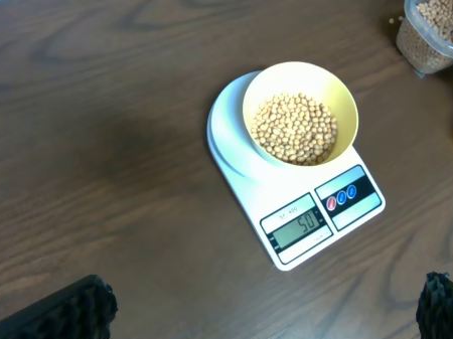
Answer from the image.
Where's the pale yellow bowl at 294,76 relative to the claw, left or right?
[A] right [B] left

A

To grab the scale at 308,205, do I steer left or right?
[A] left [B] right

B

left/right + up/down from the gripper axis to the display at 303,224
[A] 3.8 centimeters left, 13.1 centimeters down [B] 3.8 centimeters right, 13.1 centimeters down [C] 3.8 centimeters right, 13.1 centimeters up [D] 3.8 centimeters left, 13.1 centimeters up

B

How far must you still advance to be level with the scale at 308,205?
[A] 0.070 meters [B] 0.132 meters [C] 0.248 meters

C

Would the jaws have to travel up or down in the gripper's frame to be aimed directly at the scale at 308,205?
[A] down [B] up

A

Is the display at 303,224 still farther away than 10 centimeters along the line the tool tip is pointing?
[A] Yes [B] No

A

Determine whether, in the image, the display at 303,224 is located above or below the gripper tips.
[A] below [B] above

B

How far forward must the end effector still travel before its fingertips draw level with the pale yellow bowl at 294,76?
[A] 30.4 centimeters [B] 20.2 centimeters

A

